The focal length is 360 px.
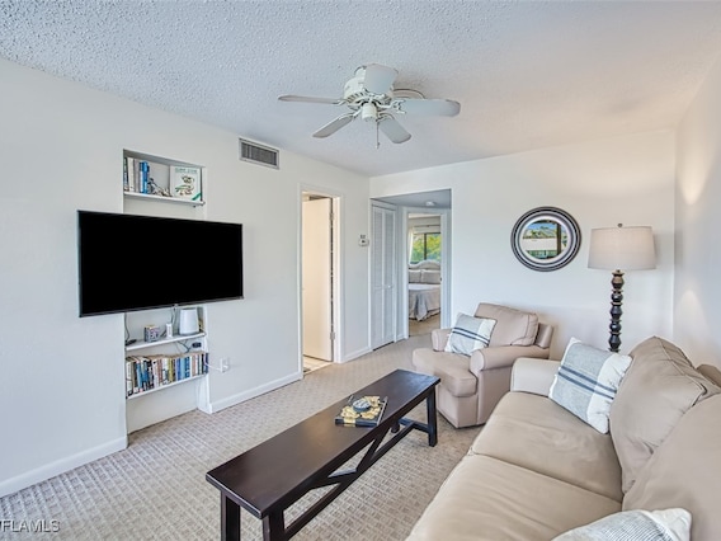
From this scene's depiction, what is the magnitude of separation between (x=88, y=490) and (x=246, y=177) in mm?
2519

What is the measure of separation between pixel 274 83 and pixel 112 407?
2440 mm

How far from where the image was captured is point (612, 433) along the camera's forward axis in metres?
1.52

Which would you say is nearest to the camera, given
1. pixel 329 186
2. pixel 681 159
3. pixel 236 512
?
pixel 236 512

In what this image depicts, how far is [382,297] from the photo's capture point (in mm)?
5283

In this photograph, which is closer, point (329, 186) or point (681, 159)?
point (681, 159)

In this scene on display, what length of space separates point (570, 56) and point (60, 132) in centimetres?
305

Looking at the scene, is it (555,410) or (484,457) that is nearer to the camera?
(484,457)

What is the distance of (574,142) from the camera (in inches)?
133

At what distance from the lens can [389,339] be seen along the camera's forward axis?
5477 mm

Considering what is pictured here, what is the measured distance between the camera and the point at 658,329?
3099mm

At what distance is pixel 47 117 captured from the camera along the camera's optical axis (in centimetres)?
228

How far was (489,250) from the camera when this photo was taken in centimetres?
394

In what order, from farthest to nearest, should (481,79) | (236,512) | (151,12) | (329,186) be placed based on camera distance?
(329,186) > (481,79) > (151,12) > (236,512)

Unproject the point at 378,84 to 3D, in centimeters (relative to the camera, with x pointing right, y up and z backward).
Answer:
(10, 95, -183)

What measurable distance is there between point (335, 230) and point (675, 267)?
3386mm

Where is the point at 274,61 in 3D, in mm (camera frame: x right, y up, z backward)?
(-480, 1181, -2066)

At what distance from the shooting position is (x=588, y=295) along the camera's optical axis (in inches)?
133

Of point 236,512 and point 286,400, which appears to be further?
point 286,400

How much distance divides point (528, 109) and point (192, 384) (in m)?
3.53

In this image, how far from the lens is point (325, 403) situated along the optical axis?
10.9 feet

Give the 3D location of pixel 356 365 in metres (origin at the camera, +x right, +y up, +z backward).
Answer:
(-0.05, -1.16, -4.44)

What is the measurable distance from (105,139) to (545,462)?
10.4 ft
